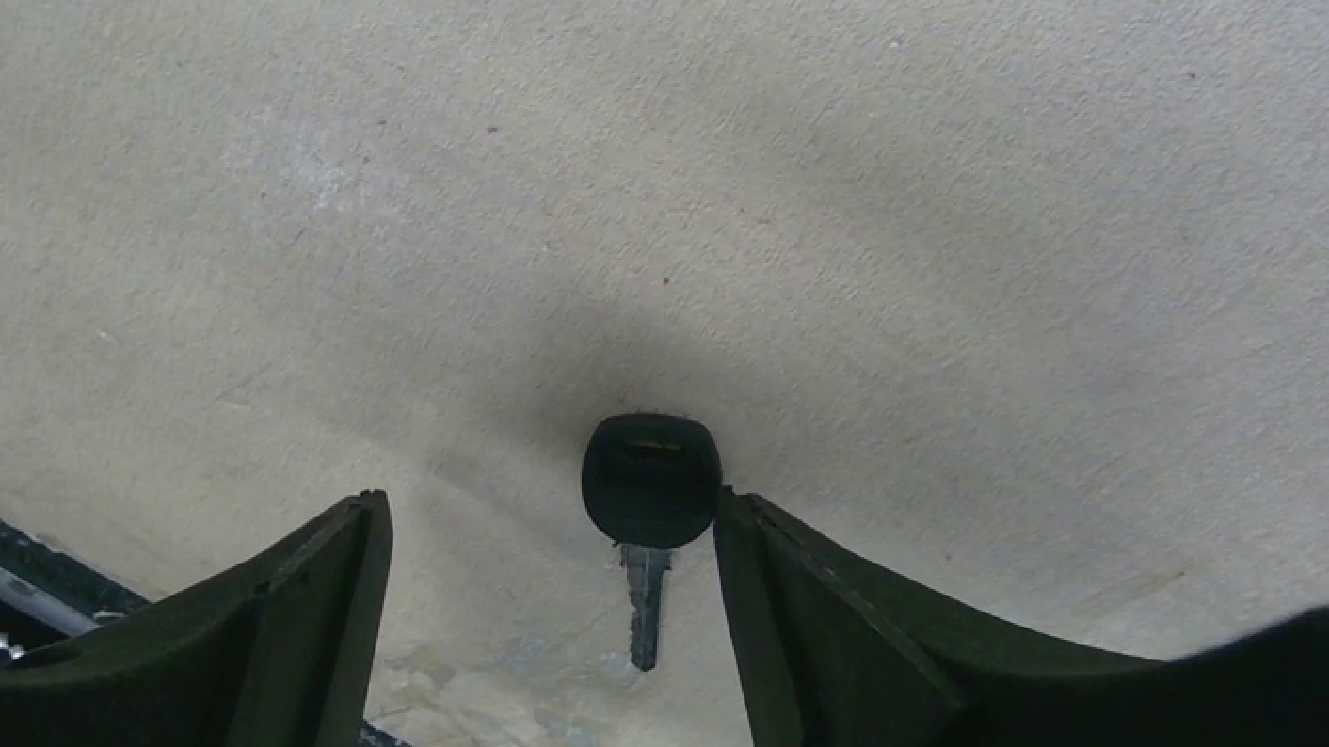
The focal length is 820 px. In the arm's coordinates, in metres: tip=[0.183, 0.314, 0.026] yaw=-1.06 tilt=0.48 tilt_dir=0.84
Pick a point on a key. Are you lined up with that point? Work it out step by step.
Key: at (646, 561)
Spot straight below the gripper: (566, 455)
Offset right in the picture ≈ 0.016 m
Offset up in the picture ≈ -0.022 m
Picture right, in the arm's axes = (cos(yaw), sin(yaw)) = (cos(-1.06), sin(-1.06)) = (0.489, -0.872)
Picture up, in the arm's axes = (-sin(yaw), cos(yaw)) = (0.872, 0.489)
Move = offset right · picture right + offset up · picture up = 0.016 · (0.489, -0.872) + (-0.022) · (0.872, 0.489) = (-0.011, -0.025) m
Target = tip + move = (0.183, 0.314) + (-0.011, -0.025) = (0.172, 0.289) m
Distance to move = √((-0.011)² + (-0.025)²) = 0.027 m
Lined up (within 0.02 m)? 0.027 ≥ 0.02, so no
